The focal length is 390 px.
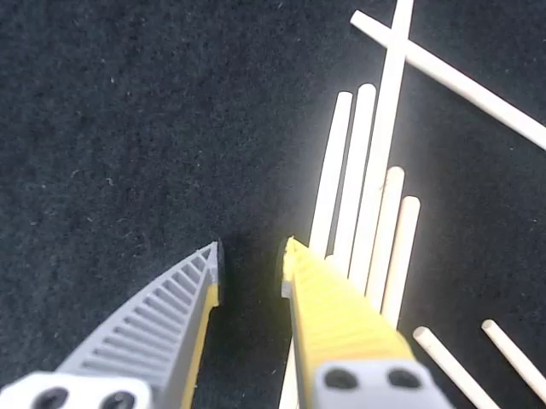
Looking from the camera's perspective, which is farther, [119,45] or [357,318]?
[119,45]

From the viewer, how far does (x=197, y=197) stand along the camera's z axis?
0.123 metres

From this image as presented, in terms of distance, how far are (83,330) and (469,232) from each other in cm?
12.9

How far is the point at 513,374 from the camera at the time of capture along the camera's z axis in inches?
5.27

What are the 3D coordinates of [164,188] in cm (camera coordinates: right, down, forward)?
(-3.1, -0.3, 12.2)

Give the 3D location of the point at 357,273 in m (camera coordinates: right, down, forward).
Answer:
(0.031, 0.025, 0.127)

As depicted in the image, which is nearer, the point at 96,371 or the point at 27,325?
the point at 96,371

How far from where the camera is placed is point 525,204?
0.133m

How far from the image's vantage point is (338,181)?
127mm

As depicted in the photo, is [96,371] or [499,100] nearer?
[96,371]

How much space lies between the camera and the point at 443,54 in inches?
5.08

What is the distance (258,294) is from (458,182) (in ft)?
0.251

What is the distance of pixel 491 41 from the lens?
0.427 ft

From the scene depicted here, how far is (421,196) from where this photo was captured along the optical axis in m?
0.130

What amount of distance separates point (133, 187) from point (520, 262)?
0.132 metres

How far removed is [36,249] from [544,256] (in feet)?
0.548

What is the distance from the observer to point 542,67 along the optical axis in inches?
5.19

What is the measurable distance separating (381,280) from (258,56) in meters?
0.083

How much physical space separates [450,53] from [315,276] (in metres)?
0.087

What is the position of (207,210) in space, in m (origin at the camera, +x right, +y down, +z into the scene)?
(-0.018, 0.003, 0.123)

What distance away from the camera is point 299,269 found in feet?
0.355
